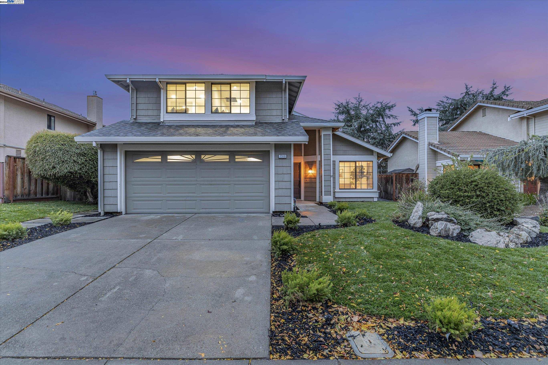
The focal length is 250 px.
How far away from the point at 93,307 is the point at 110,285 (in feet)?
1.64

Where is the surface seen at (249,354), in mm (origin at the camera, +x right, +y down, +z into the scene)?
(-194, 1375, 1957)

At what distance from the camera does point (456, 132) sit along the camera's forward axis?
49.6ft

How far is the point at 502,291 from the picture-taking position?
276cm

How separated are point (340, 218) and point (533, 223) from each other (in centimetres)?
381

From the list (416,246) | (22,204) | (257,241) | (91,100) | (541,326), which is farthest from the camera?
(91,100)

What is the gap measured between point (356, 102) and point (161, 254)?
90.3 ft

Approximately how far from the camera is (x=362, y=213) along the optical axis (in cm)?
682

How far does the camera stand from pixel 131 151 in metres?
8.24

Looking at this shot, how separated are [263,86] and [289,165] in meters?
3.48

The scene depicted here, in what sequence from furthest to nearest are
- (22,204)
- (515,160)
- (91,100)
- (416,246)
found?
(91,100) → (22,204) → (515,160) → (416,246)

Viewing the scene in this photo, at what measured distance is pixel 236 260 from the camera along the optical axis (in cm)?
395

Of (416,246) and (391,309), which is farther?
(416,246)

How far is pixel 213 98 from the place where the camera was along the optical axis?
9258mm

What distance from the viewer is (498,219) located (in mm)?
5559

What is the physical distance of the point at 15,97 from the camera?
12.5 metres

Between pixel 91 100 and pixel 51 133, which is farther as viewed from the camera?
pixel 91 100

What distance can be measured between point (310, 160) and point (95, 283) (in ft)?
35.2

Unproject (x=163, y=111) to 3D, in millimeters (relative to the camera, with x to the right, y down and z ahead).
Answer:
(-4124, -2653, 9195)

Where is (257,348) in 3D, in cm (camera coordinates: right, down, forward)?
(-13, 137, 202)

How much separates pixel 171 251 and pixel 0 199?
1080cm

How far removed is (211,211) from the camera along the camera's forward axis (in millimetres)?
8336

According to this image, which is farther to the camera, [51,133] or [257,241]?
[51,133]
